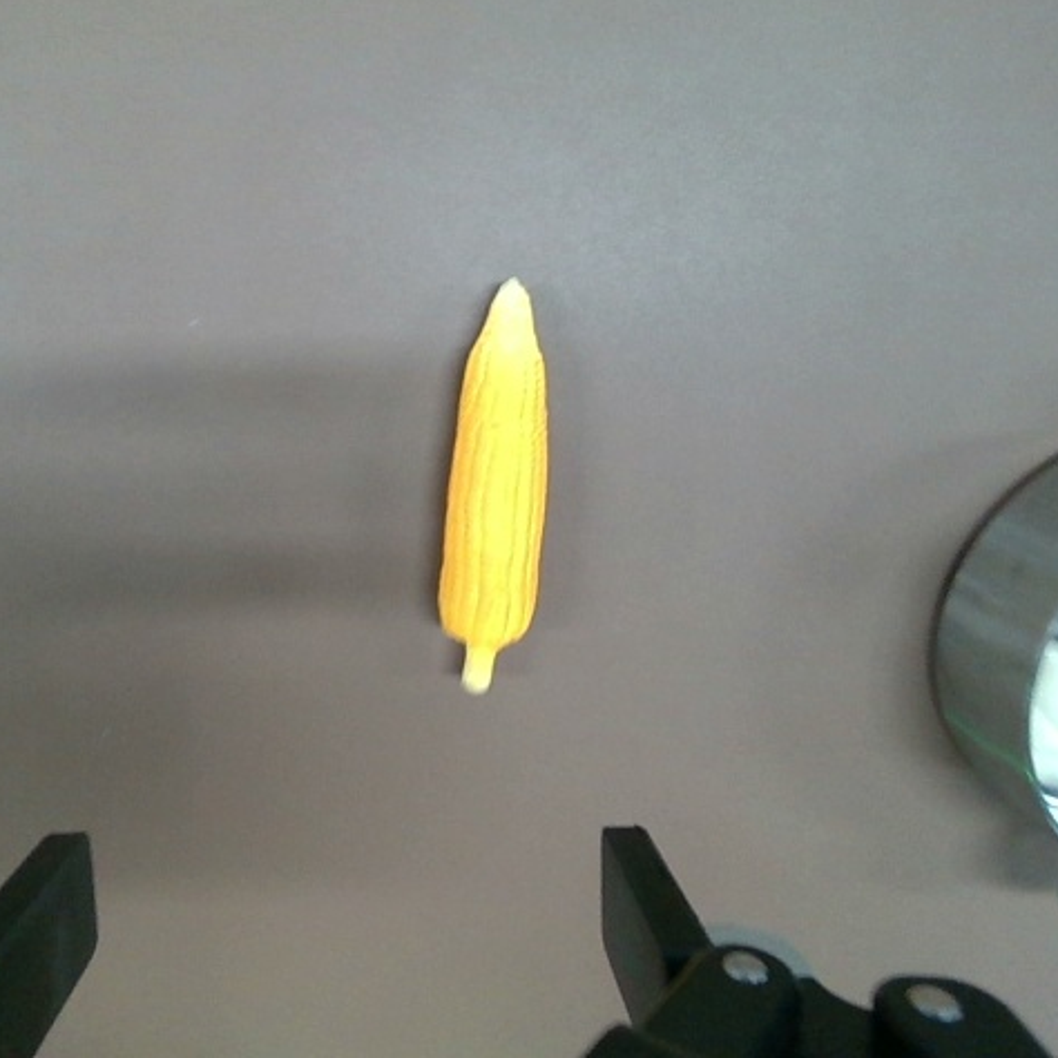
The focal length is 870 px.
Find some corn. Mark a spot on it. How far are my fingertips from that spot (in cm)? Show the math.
Where the fingertips would meet: at (350, 840), depth ≈ 16.4 cm
Corn: at (498, 456), depth ≈ 41.4 cm
Forward = object depth - fingertip depth = 41.4 - 16.4 = 25.0 cm
Right of the fingertips ≈ 5.4 cm
Down from the fingertips ≈ -9.3 cm
Straight-line distance = sqrt(forward^2 + right^2 + down^2) = sqrt(25.0^2 + 5.4^2 + (-9.3)^2) = 27.2 cm
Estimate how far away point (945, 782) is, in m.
0.490
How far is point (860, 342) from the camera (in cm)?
42.7
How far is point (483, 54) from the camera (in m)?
0.398
